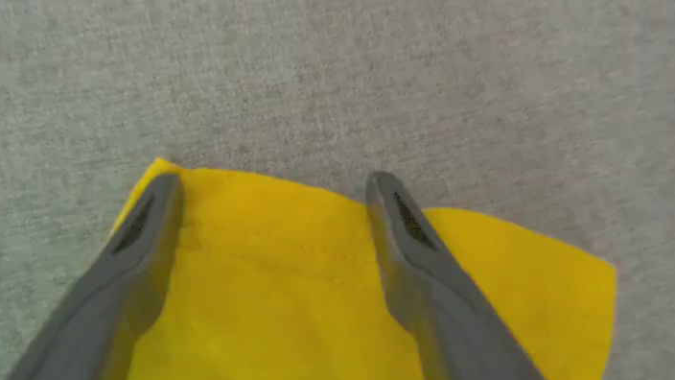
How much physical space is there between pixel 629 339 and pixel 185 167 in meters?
0.129

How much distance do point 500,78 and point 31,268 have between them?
136mm

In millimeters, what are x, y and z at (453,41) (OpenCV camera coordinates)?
(35, -44, 139)

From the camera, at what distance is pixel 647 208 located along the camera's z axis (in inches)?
5.74

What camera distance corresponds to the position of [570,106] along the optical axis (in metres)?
0.144

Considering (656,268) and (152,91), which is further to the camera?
(656,268)

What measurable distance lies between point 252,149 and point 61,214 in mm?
50

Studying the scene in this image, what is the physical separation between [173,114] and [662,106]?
148 millimetres

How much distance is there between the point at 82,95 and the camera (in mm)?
117

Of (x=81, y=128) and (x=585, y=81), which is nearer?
(x=81, y=128)

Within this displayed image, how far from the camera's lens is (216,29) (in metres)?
0.126

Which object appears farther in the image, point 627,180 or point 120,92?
point 627,180

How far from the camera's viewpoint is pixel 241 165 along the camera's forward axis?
12.2 centimetres

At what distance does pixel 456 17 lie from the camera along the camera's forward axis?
141 mm

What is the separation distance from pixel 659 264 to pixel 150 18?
161 mm

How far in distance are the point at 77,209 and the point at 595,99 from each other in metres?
0.151

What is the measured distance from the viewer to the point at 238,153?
4.83 inches

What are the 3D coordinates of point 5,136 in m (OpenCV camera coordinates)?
(-0.085, -0.013, 0.112)

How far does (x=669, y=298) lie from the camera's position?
14.4cm

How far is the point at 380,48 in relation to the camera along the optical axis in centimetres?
13.5

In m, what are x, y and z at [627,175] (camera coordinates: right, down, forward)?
(0.085, -0.005, 0.145)
